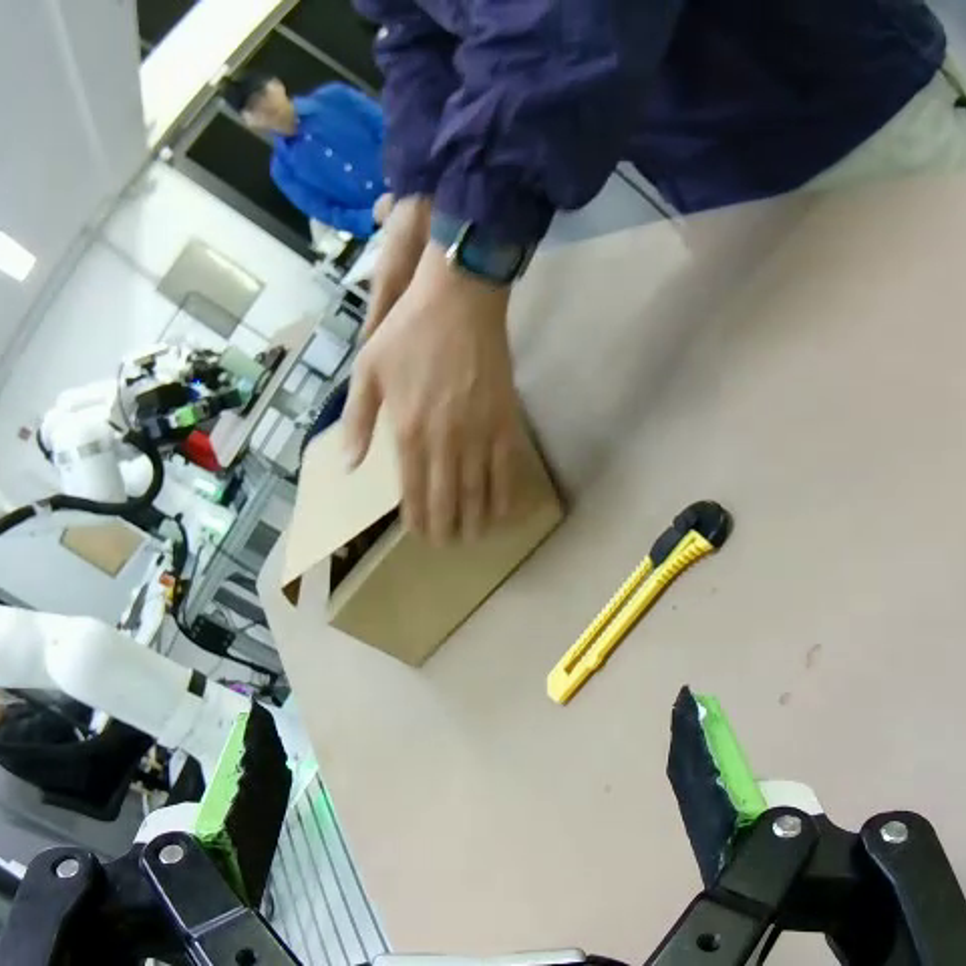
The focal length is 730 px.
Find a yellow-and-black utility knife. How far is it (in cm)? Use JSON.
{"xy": [634, 600], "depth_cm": 39.9}
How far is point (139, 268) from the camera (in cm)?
536.0
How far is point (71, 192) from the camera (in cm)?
409.1
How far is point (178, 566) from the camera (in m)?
2.54
